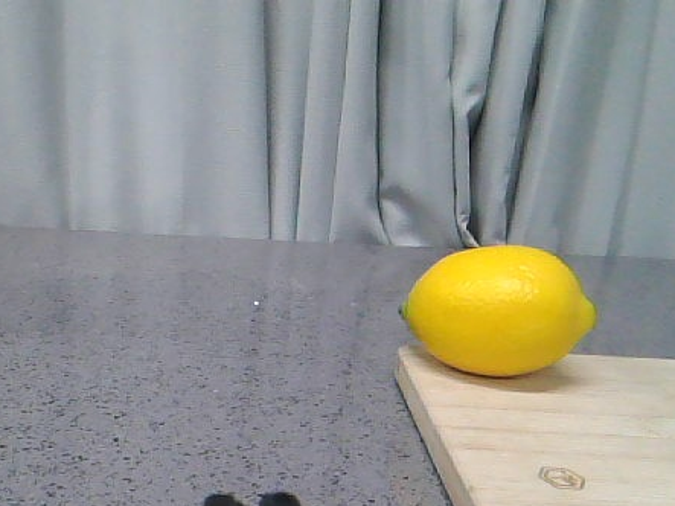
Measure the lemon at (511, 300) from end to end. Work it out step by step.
True size ≈ 7.5 cm
Edges: (436, 357), (563, 262)
Apparent size = √((563 - 436)² + (357 - 262)²) = 159 px
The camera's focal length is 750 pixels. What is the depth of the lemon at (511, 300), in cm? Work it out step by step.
Distance from the camera = focal length · true size / apparent size = 750 · 7.5 / 159 = 35.4 cm
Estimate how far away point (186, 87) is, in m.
0.69
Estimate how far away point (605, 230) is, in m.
0.76
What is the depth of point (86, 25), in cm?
67.7
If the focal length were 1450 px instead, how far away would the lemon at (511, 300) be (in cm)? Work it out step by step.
Distance from the camera = focal length · true size / apparent size = 1450 · 7.5 / 159 = 68.4 cm
